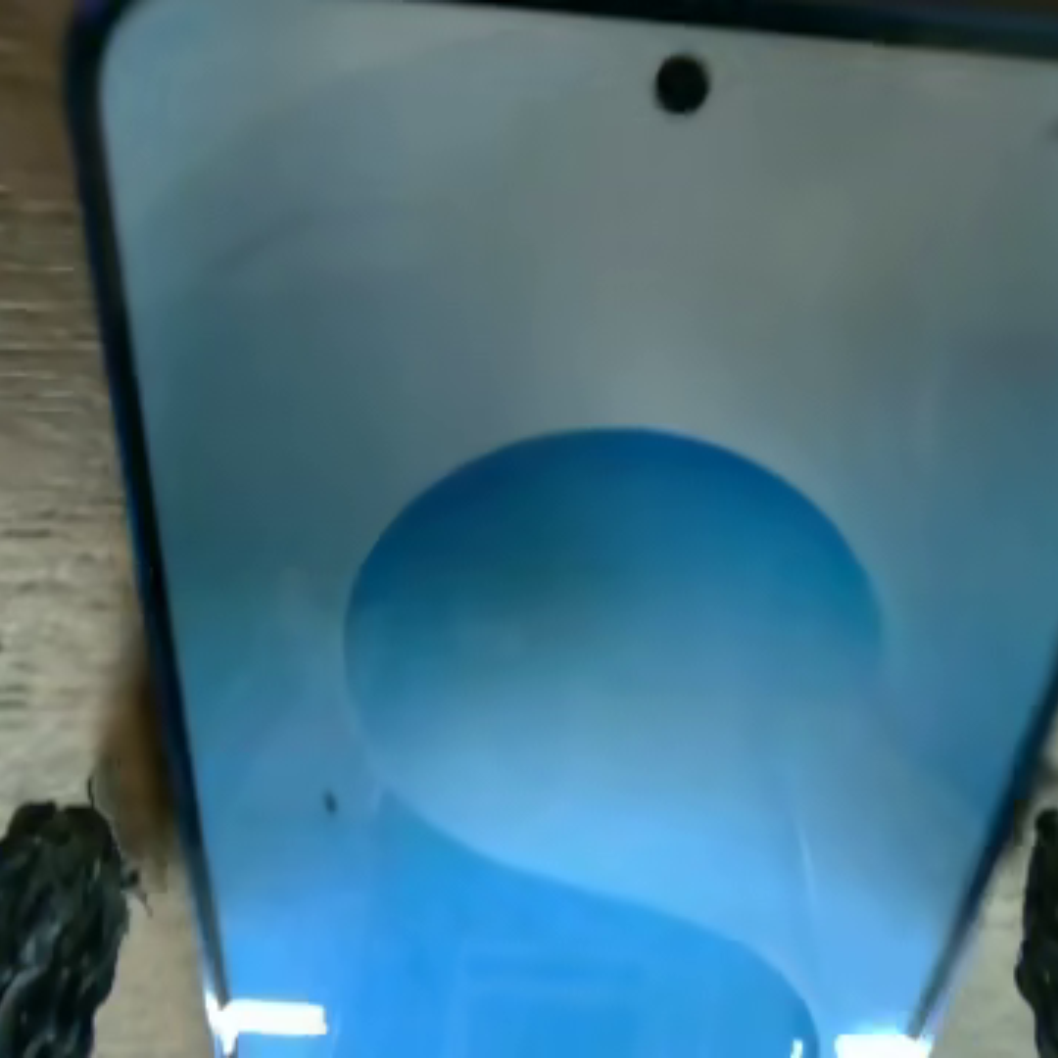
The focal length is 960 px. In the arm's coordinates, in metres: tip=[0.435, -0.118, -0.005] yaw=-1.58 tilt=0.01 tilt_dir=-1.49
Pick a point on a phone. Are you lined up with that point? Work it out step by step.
Phone: at (659, 318)
Where the gripper would land: (583, 869)
Gap right in the image ≈ 0.005 m
Gap up in the image ≈ 0.055 m
Image right, in the arm's axes = (cos(yaw), sin(yaw)) = (cos(-1.58), sin(-1.58)) = (-0.009, -1.000)
Image up, in the arm's axes = (-sin(yaw), cos(yaw)) = (1.000, -0.009)
Move = gap right × image right + gap up × image up = 0.005 × (-0.009, -1.000) + 0.055 × (1.000, -0.009) = (0.055, -0.005) m
Goal = tip + move = (0.435, -0.118) + (0.055, -0.005) = (0.490, -0.123) m
Distance to move = √(0.055² + (-0.005)²) = 0.055 m
Lined up (within 0.02 m)? 0.055 ≥ 0.02, so no
